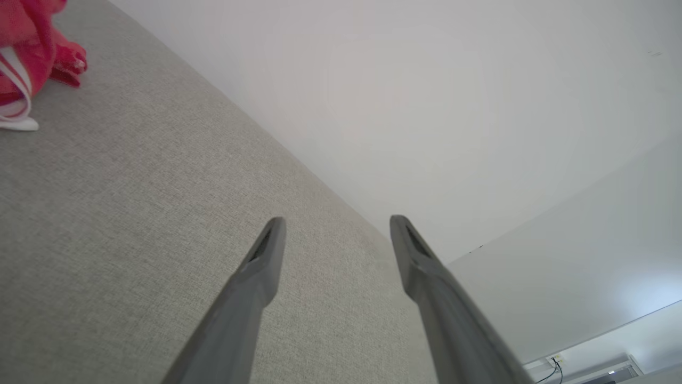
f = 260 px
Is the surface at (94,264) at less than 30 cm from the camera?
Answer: Yep
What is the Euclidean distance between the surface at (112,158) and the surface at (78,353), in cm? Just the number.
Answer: 13.8
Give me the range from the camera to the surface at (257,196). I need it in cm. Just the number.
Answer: 29.4
